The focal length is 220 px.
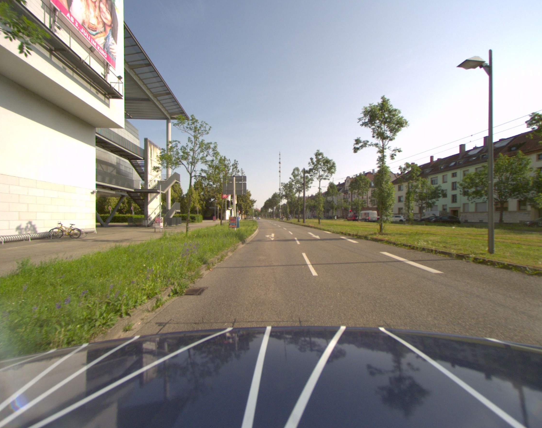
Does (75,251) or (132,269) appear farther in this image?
(75,251)

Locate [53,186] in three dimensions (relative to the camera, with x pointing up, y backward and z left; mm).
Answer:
(1753, -13698, 13631)

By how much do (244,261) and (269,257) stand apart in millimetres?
1030

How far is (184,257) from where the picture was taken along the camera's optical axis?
237 inches

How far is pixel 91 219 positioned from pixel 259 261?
1623 centimetres

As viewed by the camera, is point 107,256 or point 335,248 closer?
point 107,256

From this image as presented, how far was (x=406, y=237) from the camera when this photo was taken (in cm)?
1263

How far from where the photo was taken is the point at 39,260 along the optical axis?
7.65m

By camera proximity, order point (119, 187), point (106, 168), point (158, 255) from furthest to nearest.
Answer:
point (106, 168) → point (119, 187) → point (158, 255)

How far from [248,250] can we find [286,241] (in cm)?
356

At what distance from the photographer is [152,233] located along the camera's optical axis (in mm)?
17803

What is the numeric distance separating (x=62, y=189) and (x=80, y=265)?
12609 mm

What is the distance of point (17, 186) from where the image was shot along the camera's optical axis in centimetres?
1161

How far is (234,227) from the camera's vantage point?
59.3 feet

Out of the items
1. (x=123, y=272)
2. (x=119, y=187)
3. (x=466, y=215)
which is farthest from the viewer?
(x=466, y=215)

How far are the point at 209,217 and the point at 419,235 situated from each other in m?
64.0

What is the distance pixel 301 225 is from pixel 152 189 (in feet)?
63.9

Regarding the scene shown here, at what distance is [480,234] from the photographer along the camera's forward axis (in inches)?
568

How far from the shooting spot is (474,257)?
23.0 ft

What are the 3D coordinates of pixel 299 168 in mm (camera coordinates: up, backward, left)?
(8006, -38628, -4975)

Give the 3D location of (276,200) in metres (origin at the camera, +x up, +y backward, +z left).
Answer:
(4.72, -75.65, -1.95)

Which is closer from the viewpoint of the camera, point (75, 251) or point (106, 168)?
point (75, 251)

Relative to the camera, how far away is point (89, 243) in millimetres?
12201
